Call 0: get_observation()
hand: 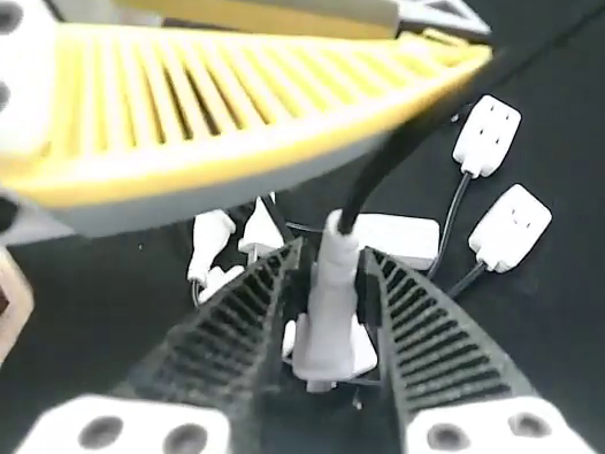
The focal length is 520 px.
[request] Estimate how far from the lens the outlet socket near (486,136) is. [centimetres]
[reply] 33.4
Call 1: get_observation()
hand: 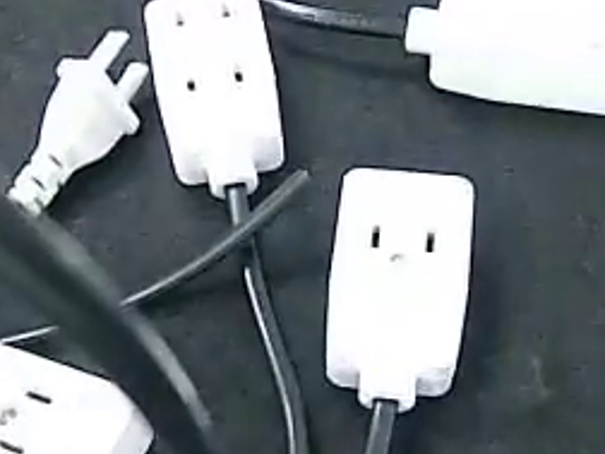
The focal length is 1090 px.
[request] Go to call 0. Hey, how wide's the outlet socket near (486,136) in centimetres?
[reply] 3.2
